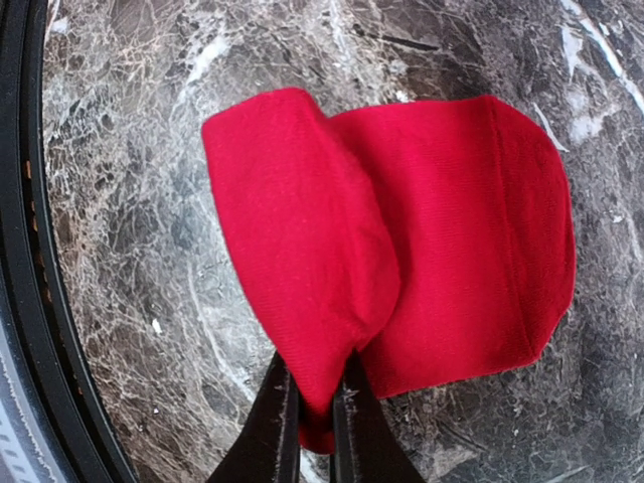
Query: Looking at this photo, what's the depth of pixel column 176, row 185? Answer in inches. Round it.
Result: 4
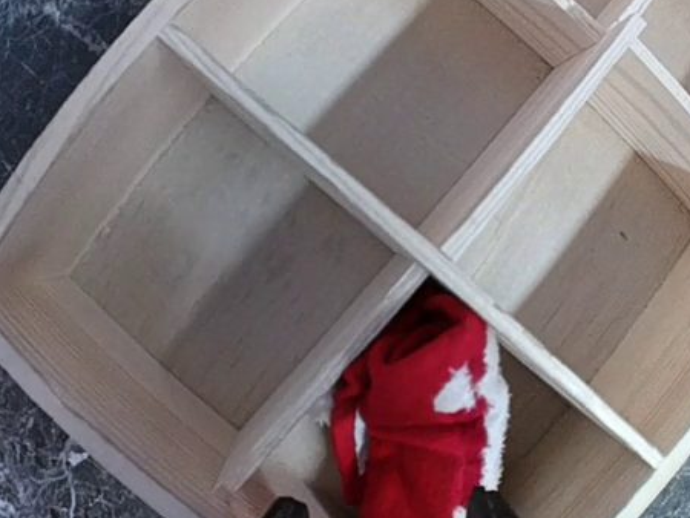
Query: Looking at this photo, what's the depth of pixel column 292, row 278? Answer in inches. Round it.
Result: 6
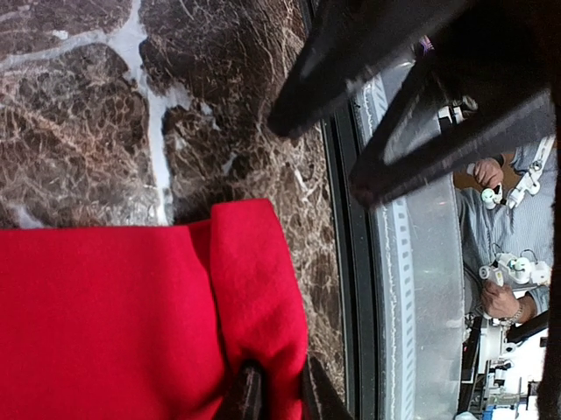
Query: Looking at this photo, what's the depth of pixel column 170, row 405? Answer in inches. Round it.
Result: 3
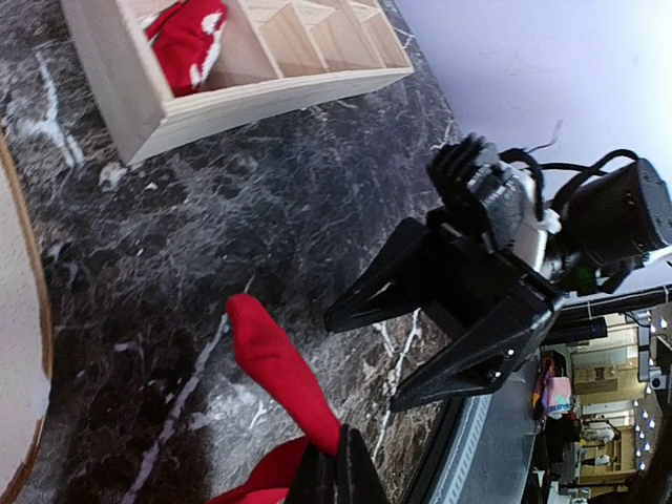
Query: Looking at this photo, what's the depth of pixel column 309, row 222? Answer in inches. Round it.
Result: 10
